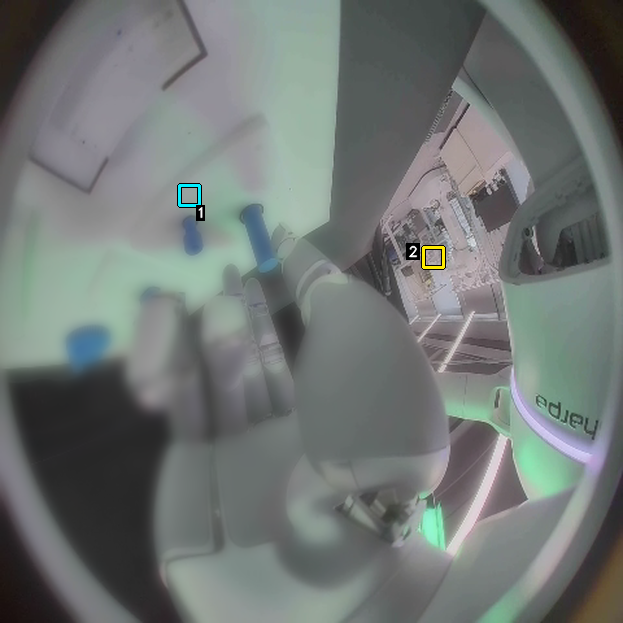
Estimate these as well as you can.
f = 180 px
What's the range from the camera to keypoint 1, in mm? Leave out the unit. 88
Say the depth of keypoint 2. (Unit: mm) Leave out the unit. 2828
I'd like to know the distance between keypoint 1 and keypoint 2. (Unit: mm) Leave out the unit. 3820
